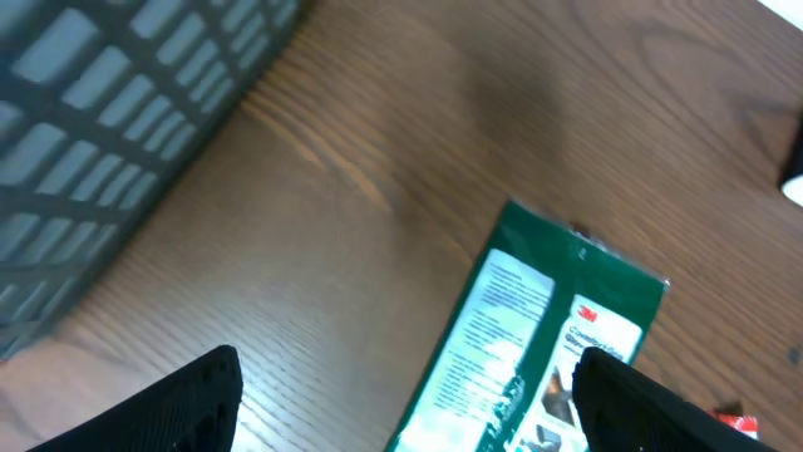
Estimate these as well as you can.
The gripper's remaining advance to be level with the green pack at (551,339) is 15.4 centimetres.
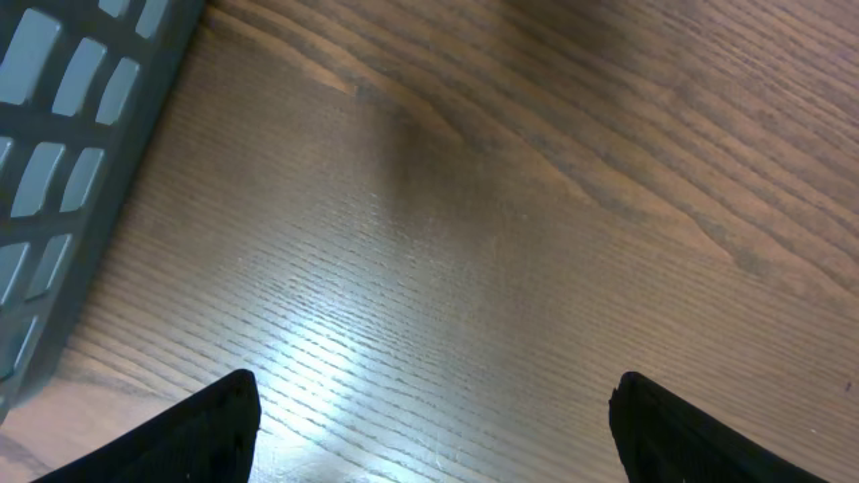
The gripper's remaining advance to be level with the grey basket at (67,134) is 7.6 centimetres.
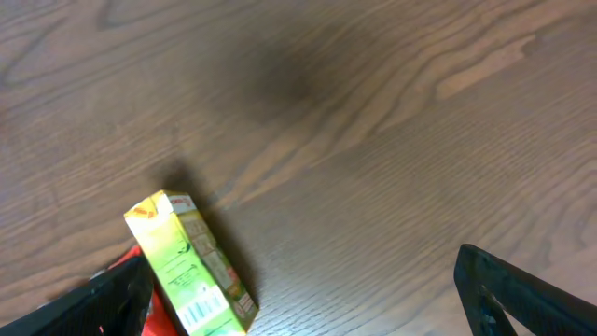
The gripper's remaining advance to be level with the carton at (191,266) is 10.8 centimetres.
